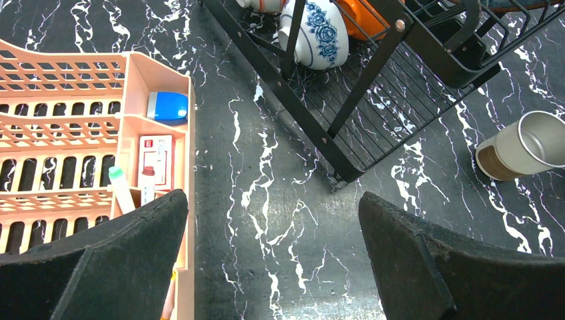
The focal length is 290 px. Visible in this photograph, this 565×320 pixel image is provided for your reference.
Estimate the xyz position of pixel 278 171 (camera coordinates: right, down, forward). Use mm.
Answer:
(2, 12, 395)

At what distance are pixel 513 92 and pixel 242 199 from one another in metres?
0.49

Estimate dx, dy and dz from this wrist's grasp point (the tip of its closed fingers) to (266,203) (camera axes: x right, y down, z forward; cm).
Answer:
(-1.1, 3.5, 22.9)

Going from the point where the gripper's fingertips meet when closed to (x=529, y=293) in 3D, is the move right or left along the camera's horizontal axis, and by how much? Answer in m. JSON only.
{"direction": "right", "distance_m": 0.048}

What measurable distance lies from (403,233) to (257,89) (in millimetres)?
369

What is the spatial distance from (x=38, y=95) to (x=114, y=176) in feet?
0.78

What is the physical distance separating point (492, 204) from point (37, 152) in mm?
623

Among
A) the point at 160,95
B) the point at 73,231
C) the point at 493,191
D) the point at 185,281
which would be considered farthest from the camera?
the point at 493,191

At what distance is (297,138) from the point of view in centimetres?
41.4

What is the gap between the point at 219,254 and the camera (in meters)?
0.35

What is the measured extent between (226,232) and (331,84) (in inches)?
10.70

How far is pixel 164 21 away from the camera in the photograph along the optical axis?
1.508ft

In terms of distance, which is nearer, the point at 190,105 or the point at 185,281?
the point at 185,281

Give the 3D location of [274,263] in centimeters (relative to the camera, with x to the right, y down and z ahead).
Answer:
(-0.3, 12.4, 35.5)

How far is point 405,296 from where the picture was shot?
97 mm

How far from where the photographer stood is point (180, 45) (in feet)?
1.47

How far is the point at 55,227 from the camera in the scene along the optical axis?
0.34m

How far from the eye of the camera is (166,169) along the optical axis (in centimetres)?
33.8

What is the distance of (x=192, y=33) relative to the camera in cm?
45.7

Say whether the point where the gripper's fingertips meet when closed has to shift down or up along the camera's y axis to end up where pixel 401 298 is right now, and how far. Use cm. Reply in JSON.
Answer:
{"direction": "down", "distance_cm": 3.0}

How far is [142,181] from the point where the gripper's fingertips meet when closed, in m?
0.19

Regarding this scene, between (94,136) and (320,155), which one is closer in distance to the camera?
(94,136)

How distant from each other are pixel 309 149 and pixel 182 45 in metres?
0.26

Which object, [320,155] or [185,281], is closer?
[185,281]

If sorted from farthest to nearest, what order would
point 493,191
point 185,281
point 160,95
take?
1. point 493,191
2. point 160,95
3. point 185,281

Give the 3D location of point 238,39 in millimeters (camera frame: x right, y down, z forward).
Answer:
(-56, -177, 412)

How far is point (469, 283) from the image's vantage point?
6.5cm
